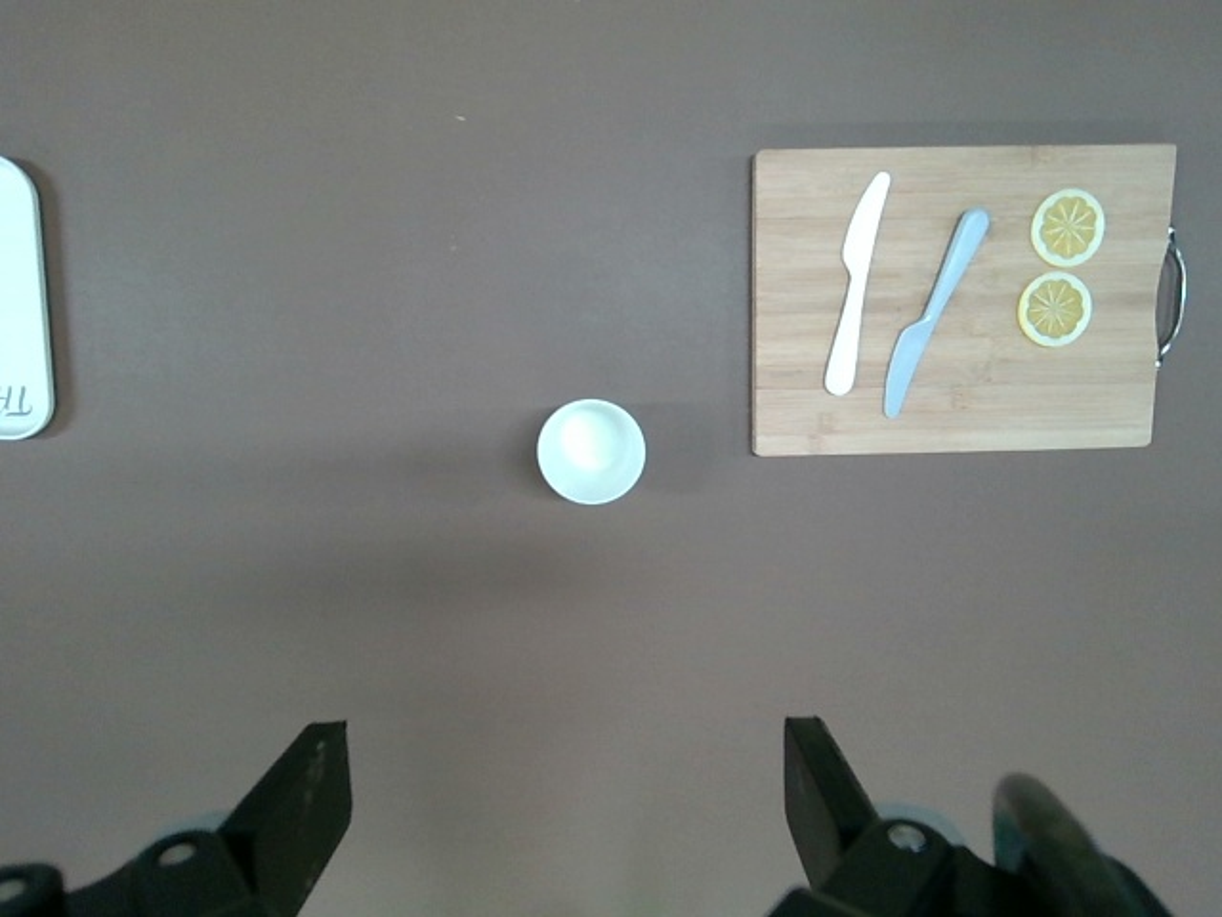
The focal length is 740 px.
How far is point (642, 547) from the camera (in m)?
0.626
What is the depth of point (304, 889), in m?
0.126
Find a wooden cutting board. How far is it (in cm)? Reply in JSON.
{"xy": [990, 390], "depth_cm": 59.7}
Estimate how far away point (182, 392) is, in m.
0.600
